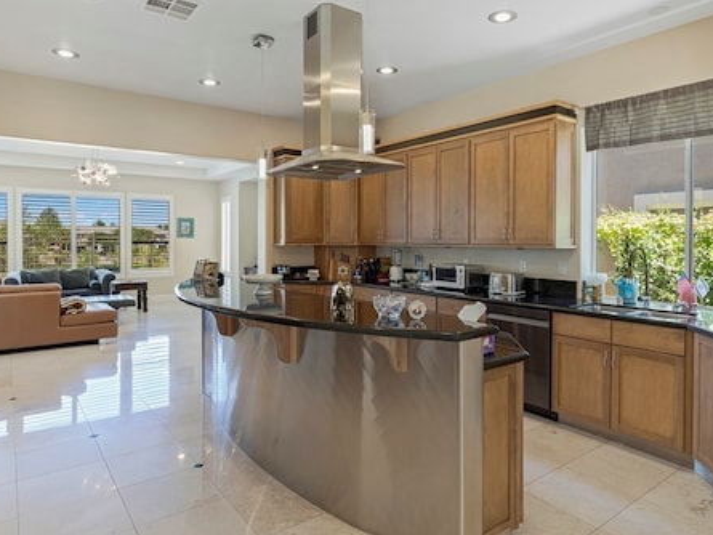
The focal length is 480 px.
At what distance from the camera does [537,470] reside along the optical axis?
3.03 meters

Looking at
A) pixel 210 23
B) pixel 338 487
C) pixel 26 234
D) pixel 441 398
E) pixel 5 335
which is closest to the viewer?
pixel 441 398

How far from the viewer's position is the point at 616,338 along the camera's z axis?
329 centimetres

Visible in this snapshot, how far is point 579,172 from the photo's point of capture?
13.4ft

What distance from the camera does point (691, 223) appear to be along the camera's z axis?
3590 mm

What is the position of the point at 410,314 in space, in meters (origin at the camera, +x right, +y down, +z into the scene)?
(0.26, 0.22, 2.28)

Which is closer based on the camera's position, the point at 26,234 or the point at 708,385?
the point at 708,385

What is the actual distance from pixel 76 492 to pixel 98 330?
4169mm

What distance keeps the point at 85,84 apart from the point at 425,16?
3598 mm

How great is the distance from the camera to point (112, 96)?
5037mm

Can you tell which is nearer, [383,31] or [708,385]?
[708,385]

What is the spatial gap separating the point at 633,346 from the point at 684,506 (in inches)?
37.4

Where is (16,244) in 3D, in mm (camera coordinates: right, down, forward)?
(-6469, -463, 9262)

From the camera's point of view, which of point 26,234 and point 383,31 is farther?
point 26,234

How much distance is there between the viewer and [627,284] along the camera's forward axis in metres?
3.73

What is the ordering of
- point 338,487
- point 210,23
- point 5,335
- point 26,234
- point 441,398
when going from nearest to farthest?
point 441,398
point 338,487
point 210,23
point 5,335
point 26,234

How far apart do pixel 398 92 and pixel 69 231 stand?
7896 mm

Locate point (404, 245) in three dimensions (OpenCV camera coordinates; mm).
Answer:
(570, -266, 5674)

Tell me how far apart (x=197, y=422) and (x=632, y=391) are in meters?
3.13

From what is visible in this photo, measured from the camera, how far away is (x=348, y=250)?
644 centimetres

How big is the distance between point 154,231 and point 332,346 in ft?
30.5

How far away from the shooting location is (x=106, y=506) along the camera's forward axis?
263 cm

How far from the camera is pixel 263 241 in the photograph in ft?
20.6
